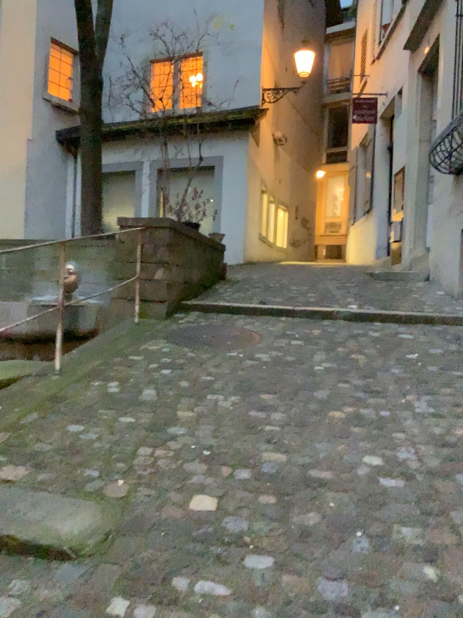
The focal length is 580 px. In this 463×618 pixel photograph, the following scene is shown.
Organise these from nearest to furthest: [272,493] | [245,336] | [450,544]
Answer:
[450,544] < [272,493] < [245,336]

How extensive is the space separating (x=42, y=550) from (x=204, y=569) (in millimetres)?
544

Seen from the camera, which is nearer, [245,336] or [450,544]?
[450,544]

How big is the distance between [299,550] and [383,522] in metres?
0.37

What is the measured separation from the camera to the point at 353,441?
8.95 ft

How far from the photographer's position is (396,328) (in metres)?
4.69

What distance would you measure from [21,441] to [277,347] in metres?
2.06

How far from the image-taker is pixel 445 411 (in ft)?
10.1

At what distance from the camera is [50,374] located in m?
3.47

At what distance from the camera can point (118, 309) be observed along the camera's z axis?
4.93 metres

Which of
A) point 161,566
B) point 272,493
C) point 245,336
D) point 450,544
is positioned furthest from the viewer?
point 245,336

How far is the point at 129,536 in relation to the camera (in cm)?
197

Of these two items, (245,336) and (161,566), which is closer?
(161,566)

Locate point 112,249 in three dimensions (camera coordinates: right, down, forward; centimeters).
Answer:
(-101, -51, 494)

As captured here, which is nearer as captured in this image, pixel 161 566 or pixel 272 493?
pixel 161 566

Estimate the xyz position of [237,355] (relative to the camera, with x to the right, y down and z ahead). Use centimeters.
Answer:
(4, 32, 395)

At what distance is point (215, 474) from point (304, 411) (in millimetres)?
814

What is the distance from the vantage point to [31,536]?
1.95m

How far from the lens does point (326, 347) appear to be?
166 inches

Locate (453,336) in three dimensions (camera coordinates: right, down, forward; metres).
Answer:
(1.72, 0.21, 4.45)

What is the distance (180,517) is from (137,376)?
1465 millimetres

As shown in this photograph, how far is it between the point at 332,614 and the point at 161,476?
911mm

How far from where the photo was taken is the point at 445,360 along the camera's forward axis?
12.9 ft
